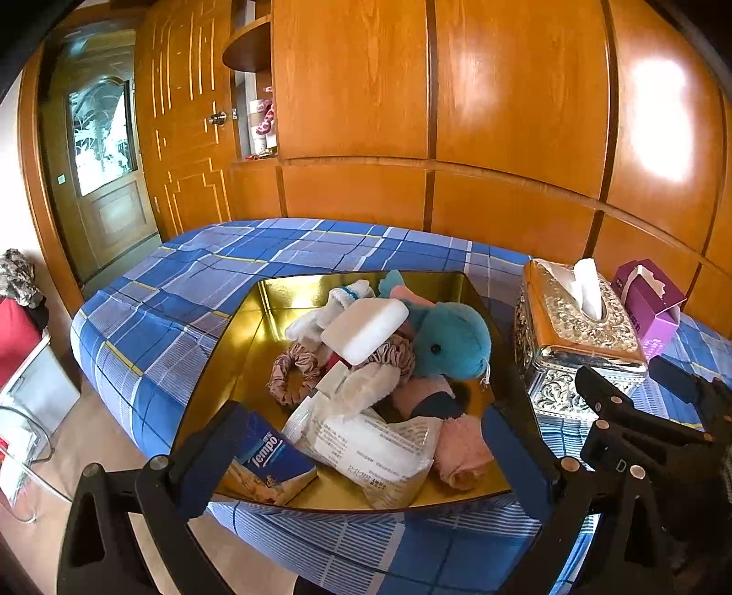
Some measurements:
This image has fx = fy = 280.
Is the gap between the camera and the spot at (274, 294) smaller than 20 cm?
Nope.
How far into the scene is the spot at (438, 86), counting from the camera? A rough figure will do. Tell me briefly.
40 cm from the camera.
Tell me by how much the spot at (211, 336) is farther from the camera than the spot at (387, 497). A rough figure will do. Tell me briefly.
Around 17 cm deeper.
